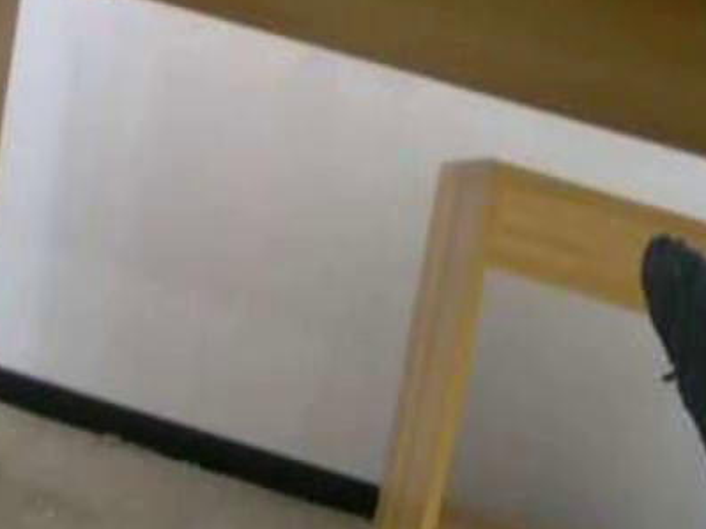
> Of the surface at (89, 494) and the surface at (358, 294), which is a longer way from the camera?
the surface at (358, 294)
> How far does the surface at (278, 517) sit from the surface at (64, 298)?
0.48 m
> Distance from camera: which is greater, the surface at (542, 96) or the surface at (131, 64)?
the surface at (131, 64)
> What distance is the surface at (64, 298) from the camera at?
1.48 m
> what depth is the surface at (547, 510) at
1.55 m
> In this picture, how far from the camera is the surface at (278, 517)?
1.40 m
